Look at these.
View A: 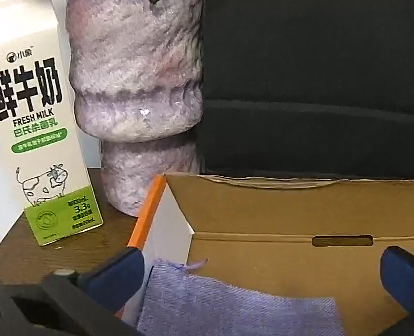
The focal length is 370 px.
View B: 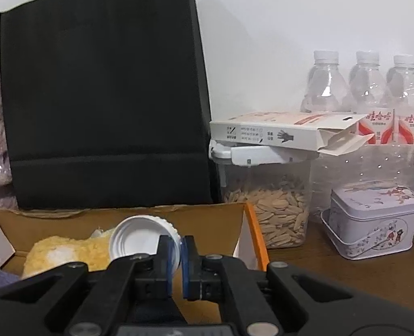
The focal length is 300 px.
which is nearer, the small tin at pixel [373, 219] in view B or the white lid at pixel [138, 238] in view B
the white lid

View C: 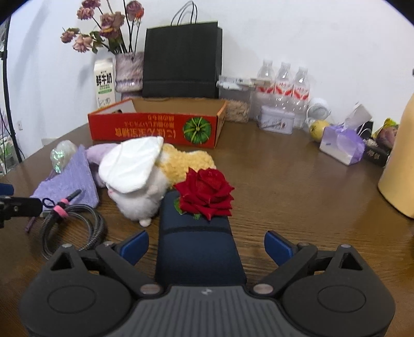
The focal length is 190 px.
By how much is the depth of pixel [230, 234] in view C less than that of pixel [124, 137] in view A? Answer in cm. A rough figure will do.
13 centimetres

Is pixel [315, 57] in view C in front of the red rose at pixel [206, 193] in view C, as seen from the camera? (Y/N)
N

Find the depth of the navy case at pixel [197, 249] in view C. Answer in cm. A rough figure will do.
about 15 centimetres

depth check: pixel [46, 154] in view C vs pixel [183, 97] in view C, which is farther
pixel [183, 97] in view C

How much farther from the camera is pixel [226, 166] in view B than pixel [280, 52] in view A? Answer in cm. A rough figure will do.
5 centimetres

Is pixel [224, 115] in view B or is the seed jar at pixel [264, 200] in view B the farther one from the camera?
pixel [224, 115] in view B

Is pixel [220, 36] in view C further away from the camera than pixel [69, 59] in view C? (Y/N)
N

